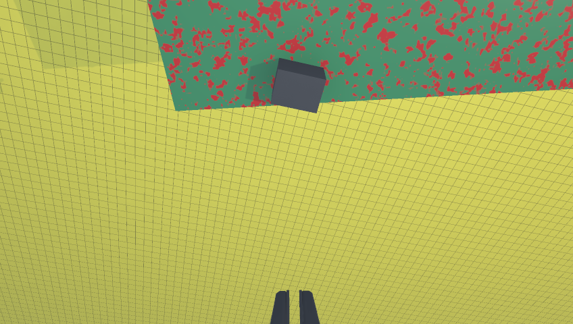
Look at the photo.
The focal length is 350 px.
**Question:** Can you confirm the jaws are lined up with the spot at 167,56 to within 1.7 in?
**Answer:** no

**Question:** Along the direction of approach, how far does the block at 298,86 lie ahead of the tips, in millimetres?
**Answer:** The block at 298,86 is 199 mm ahead.

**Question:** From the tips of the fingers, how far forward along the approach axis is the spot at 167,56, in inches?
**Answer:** 9.1 in.

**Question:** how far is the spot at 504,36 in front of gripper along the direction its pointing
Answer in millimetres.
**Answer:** 227 mm or so.

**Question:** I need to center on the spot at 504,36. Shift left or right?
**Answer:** Right, no doubt.

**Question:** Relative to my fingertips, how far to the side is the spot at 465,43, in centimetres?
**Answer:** 14.6 cm right, roughly.

